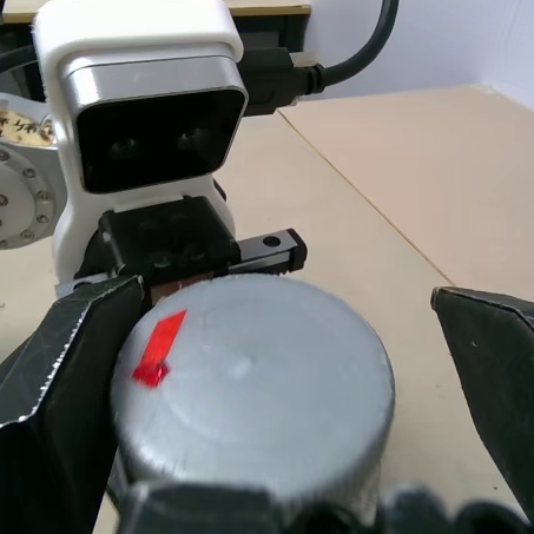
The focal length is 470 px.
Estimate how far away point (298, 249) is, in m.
0.162
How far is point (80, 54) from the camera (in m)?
0.103
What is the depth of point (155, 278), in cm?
13.0
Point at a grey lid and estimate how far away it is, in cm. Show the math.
Pixel: (275, 397)
Opposite edges: (117, 362), (391, 408)
Size in pixels = sqrt((391 - 117)^2 + (408 - 362)^2) = 278 px
Actual size ≈ 4.5 cm
Distance from the camera = focal length * actual size / size in pixels = 470 * 4.5 / 278 = 7.6 cm
